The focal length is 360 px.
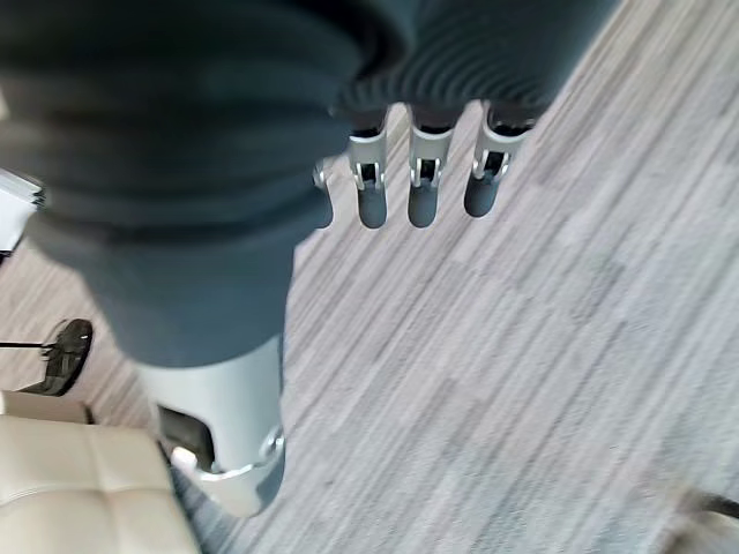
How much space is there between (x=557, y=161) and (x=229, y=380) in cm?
84.8

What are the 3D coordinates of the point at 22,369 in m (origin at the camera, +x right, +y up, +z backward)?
(-1.399, -0.320, -1.548)

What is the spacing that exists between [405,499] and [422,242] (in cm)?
50.8

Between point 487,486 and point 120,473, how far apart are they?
772 mm

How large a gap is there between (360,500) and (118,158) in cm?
74.5

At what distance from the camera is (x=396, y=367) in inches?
28.82

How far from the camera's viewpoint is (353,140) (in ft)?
0.44

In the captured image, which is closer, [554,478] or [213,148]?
[213,148]

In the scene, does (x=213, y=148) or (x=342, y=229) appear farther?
(x=342, y=229)

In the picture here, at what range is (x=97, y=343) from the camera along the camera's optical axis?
1.33m

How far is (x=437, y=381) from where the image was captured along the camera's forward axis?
2.237 ft

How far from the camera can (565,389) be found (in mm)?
578

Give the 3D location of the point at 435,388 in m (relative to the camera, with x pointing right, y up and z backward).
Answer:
(0.155, -0.174, -0.678)

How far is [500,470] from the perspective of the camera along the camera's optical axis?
57.9cm

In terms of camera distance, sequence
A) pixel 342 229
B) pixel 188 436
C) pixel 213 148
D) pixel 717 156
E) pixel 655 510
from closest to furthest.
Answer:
pixel 213 148 → pixel 188 436 → pixel 655 510 → pixel 717 156 → pixel 342 229

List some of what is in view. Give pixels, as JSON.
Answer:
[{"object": "floor lamp", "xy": [65, 345]}, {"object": "cream sofa", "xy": [82, 484]}]

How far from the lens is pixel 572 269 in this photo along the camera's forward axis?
64.1 cm

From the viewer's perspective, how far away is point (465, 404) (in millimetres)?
643
